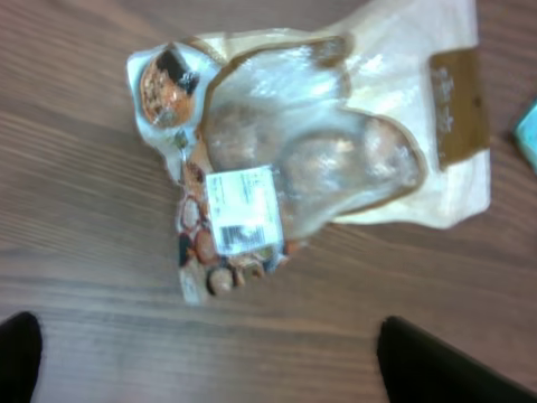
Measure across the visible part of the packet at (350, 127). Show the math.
Actual span ≈ 20.3 cm
Edge pixels: (171, 176), (480, 92)
Apparent span = sqrt((480 - 171)^2 + (176 - 92)^2) = 320 px
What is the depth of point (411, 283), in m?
0.264
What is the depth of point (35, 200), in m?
0.228
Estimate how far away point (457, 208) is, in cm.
24.4
